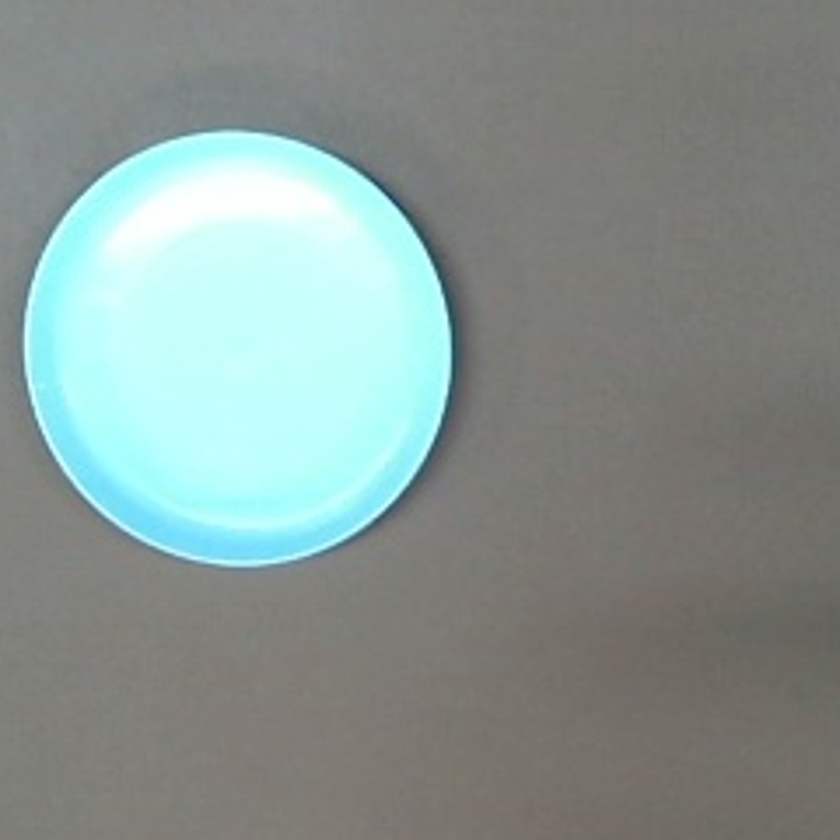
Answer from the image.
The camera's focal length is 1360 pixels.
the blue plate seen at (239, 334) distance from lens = 0.593 meters
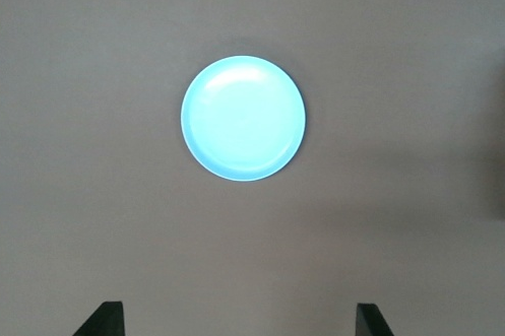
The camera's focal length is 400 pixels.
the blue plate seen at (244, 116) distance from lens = 0.598 meters
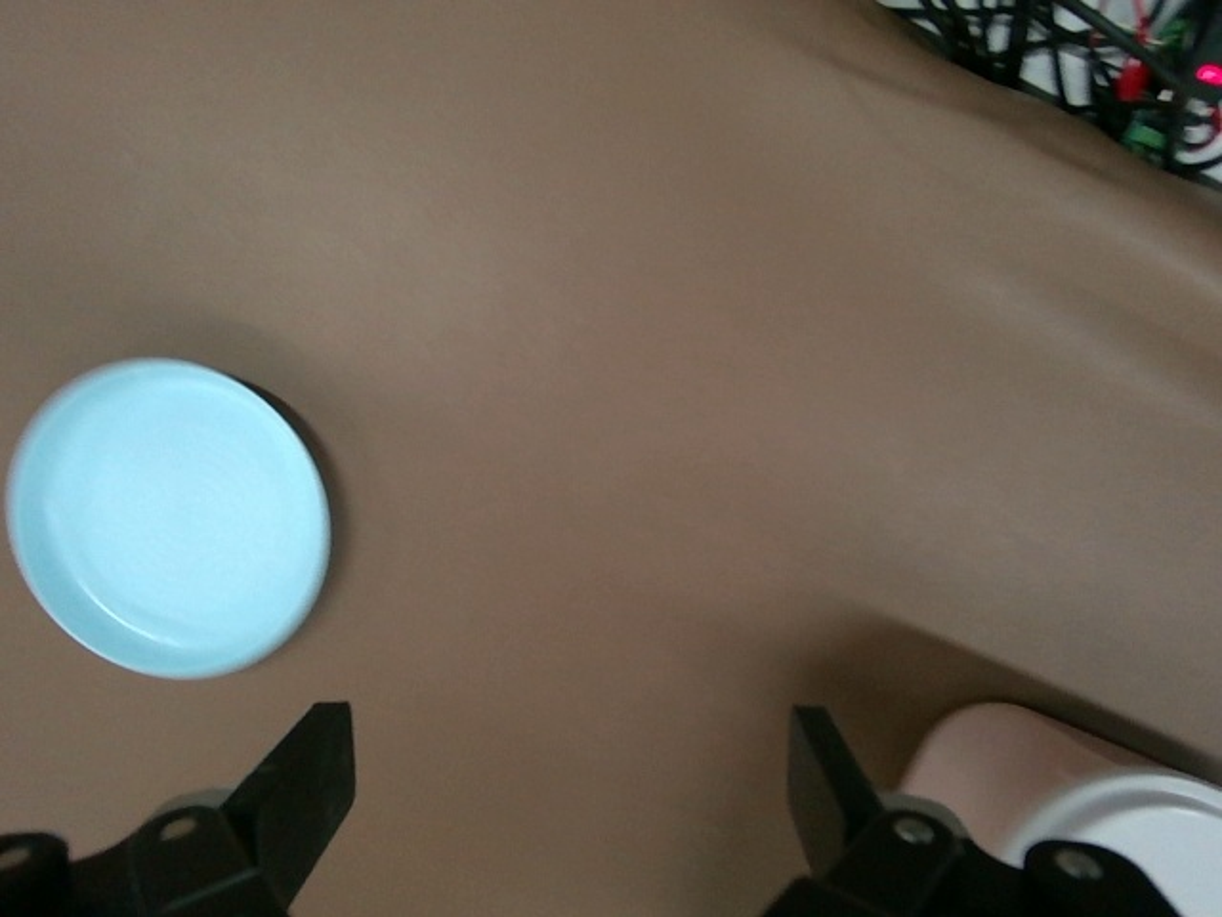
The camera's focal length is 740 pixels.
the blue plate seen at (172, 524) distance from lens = 0.441 meters
